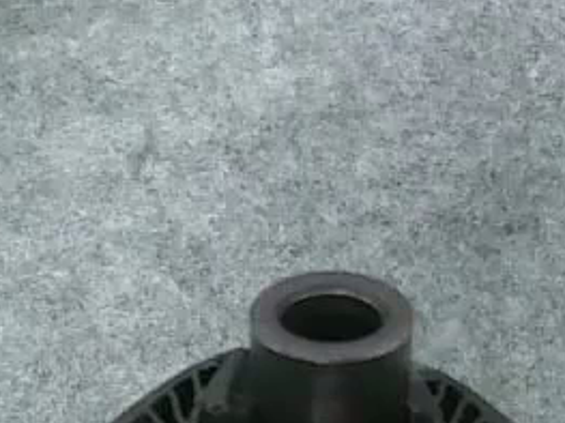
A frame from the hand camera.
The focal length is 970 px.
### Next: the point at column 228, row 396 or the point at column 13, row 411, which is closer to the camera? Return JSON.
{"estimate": "point at column 228, row 396"}

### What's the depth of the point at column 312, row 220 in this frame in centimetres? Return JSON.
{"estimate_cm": 27.4}

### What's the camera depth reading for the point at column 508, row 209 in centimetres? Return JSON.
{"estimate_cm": 27.2}

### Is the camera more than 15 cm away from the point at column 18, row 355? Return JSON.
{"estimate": true}

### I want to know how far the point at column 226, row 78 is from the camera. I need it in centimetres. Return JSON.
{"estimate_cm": 29.0}

